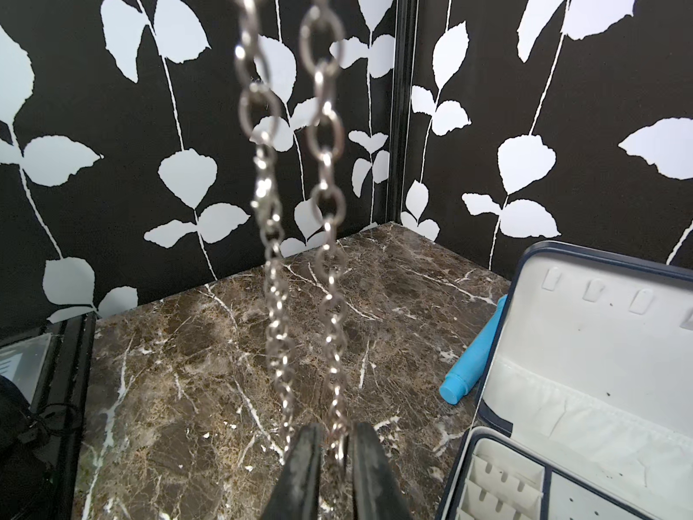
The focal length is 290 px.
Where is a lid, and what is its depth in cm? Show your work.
Position in the image: (618, 385)
Edge pixels: (607, 490), (655, 263)
Size in the image = √((655 − 607)² + (490 − 263)²) = 232 px
Physical size ≈ 15.6 cm
Distance = focal length × physical size ÷ size in the image = 290 × 15.6 ÷ 232 = 19.5 cm
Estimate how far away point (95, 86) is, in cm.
42.8
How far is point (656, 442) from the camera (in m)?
0.20
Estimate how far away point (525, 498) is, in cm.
22.7
